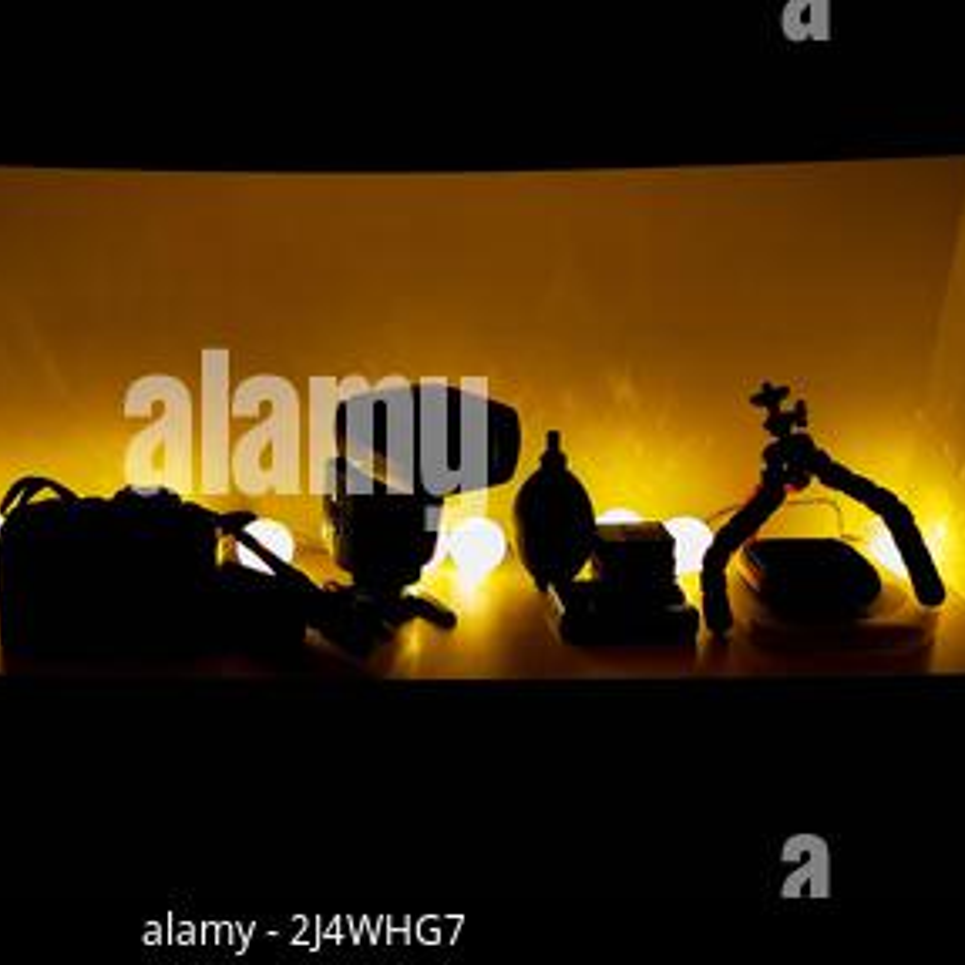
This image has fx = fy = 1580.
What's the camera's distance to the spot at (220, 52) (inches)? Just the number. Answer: 35.7
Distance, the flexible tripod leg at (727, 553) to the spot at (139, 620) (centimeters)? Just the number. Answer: 41.6
